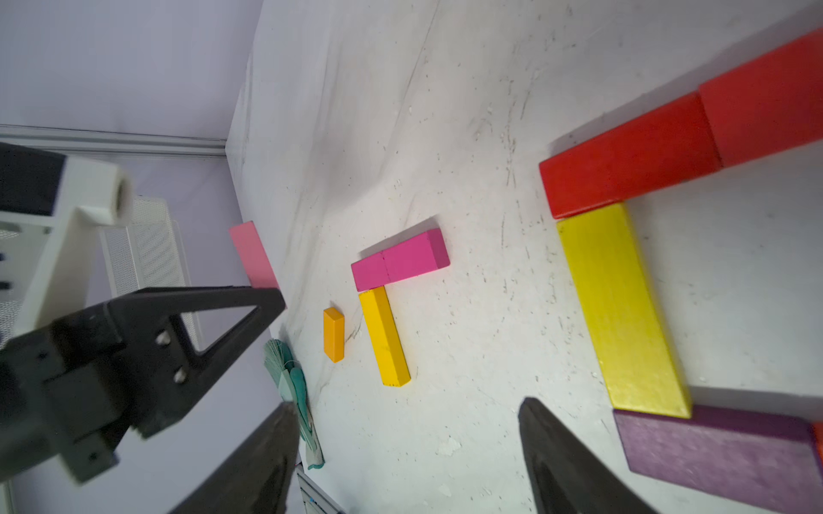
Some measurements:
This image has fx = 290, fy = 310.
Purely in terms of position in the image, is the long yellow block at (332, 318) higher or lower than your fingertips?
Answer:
Higher.
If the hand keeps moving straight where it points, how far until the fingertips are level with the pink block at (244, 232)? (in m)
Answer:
0.126 metres.
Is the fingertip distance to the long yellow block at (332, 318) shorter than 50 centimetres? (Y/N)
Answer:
Y.
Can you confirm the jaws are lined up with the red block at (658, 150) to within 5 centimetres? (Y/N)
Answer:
N.
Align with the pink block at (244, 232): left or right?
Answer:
Left.
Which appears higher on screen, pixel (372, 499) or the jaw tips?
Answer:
The jaw tips.
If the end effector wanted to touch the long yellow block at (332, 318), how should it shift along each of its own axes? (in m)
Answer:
Left by 0.097 metres, down by 0.149 metres and forward by 0.232 metres.
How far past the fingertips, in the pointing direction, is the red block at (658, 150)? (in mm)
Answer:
59 millimetres.
